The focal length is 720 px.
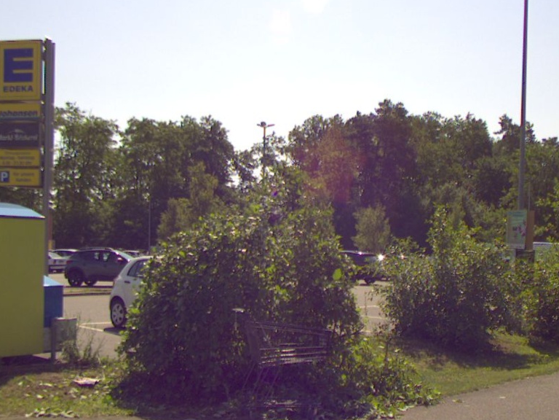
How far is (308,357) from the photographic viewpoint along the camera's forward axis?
7.54m

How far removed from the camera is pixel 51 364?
31.7 ft

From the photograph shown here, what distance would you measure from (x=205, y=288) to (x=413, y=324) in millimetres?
7952

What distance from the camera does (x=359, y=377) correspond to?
841cm

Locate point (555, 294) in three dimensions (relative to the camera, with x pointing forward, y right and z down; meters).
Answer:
(15.70, 5.99, 1.77)

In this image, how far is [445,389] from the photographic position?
9.66 metres

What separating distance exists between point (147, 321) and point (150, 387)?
0.84 m

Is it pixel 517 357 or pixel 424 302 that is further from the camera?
pixel 424 302

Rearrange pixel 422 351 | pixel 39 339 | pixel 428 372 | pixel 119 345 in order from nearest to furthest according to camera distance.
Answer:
pixel 119 345
pixel 39 339
pixel 428 372
pixel 422 351

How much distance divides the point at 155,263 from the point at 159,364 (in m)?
1.22

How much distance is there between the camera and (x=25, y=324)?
9.82m

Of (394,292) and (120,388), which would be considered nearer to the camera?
(120,388)

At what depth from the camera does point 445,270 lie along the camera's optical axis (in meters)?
15.0

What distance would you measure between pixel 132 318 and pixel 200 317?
1.15m

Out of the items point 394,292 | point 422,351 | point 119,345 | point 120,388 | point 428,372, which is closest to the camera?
point 120,388

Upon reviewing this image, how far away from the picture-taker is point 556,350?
1486 centimetres

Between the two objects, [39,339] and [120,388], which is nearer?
[120,388]

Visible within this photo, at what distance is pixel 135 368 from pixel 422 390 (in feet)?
12.1

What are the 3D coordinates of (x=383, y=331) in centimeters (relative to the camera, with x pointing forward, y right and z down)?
(1459, 213, 238)

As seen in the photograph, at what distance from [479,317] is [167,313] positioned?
743cm

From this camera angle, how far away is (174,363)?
28.7 feet

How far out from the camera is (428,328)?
14761mm

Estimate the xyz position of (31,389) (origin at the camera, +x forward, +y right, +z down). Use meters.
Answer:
(8.45, -2.96, 2.06)
